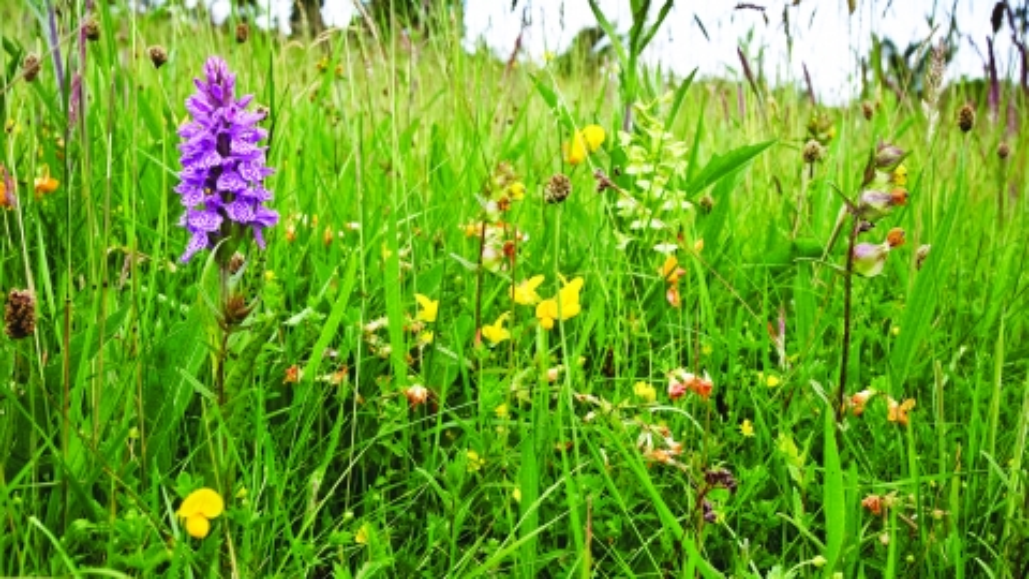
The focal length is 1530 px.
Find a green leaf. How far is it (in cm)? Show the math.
Position in the image: (832, 494)
Opposite edges: (828, 408), (834, 567)
Apparent span = √((834 − 828)² + (567 − 408)²) = 159 px
Actual span ≈ 6.0 cm
Distance from the camera = focal length × actual span / apparent span = 1530 × 6.0 / 159 = 57.7 cm
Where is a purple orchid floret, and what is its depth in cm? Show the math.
Position in the image: (221, 164)
Opposite edges: (215, 56), (224, 236)
Apparent span = √((224 − 215)² + (236 − 56)²) = 180 px
Actual span ≈ 7.0 cm
Distance from the camera = focal length × actual span / apparent span = 1530 × 7.0 / 180 = 59.5 cm
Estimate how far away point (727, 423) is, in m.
0.692
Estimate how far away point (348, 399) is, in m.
0.692
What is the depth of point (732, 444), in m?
0.685
